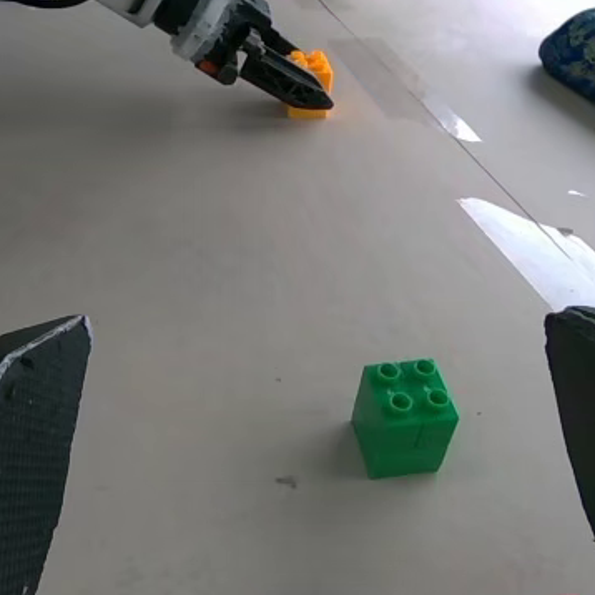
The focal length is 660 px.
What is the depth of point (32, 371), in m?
0.08
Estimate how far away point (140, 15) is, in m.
0.45
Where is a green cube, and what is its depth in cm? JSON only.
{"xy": [404, 417], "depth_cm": 25.6}
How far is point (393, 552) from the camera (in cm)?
25.0
